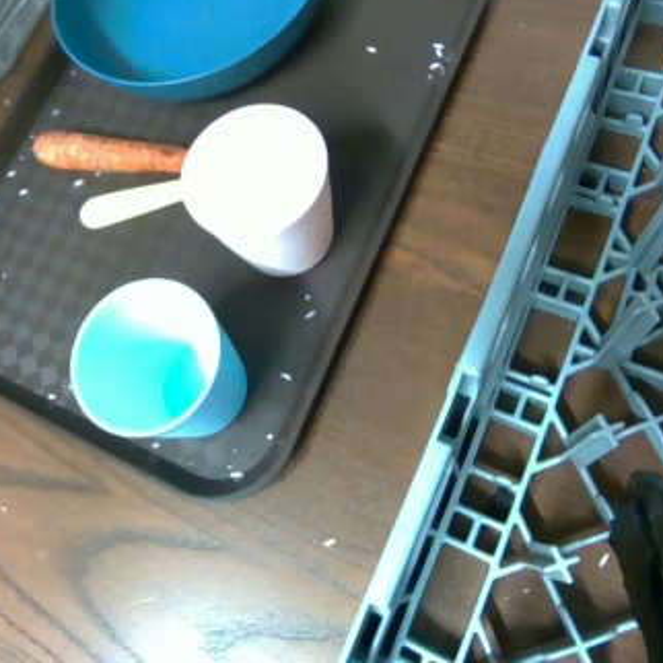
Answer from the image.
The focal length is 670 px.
(1) Project the fingertip-to-black tray at (21, 270) vector onto the approach axis: how long is it (cm)?
Solution: Around 35 centimetres forward.
(2) How far apart are the jaw tips and the orange-brown stick (cm)?
Solution: roughly 40 centimetres
(3) How much do the fingers need to go left or right to get in line with the black tray at (21, 270) (cm)?
Solution: 18 centimetres to the left to line up with the black tray at (21, 270).
